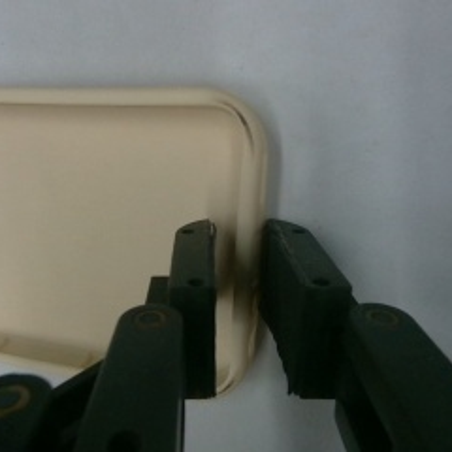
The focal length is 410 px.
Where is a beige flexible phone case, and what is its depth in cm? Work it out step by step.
Pixel: (2, 200)
Edges: (35, 363), (36, 92)
Apparent size = √((36 − 35)² + (363 − 92)²) = 271 px
Physical size ≈ 8.3 cm
Distance = focal length × physical size / apparent size = 410 × 8.3 / 271 = 12.6 cm
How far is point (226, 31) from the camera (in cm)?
10.0
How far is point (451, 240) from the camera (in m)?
0.096
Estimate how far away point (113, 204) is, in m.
0.117
